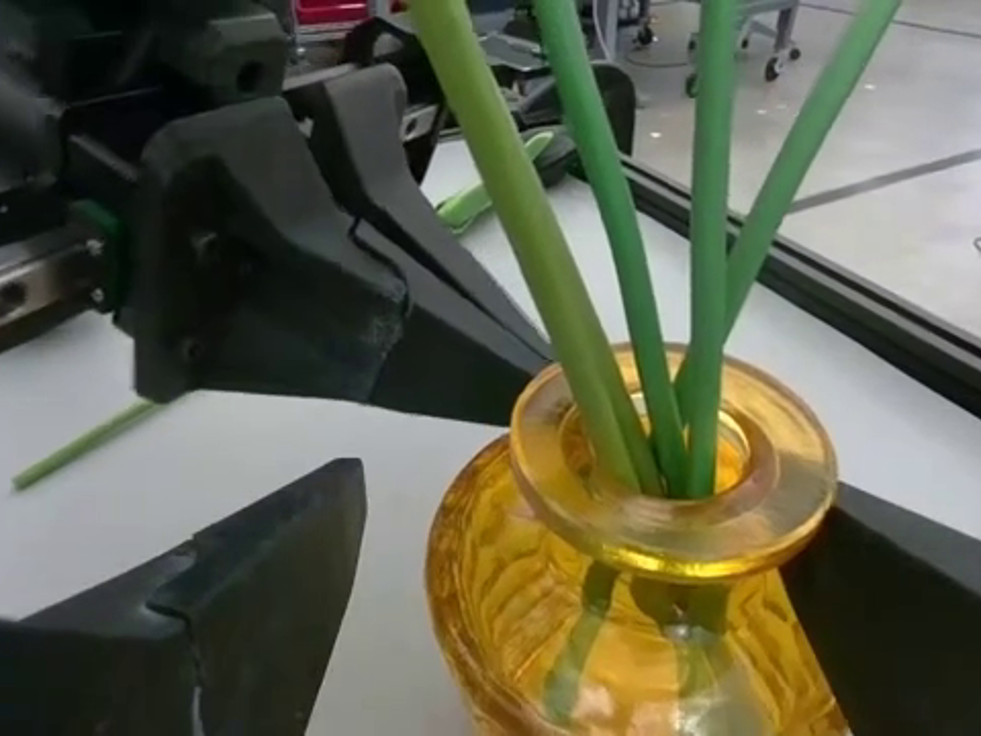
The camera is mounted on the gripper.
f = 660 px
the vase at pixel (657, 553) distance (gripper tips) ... 0.027 metres
